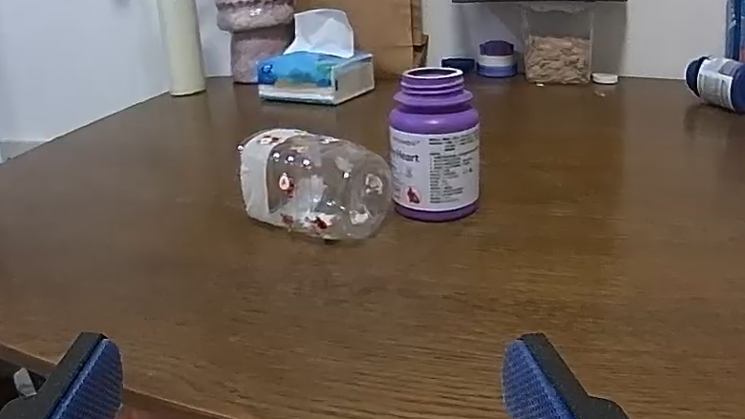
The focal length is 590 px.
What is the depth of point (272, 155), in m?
0.39
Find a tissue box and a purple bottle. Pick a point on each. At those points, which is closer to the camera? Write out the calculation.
Tissue box: pixel (298, 75), depth ≈ 77.0 cm
Purple bottle: pixel (436, 127), depth ≈ 37.4 cm
Depths: 37.4 < 77.0
Closer to the camera: purple bottle
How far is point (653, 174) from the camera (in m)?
0.44
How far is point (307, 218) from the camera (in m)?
0.38
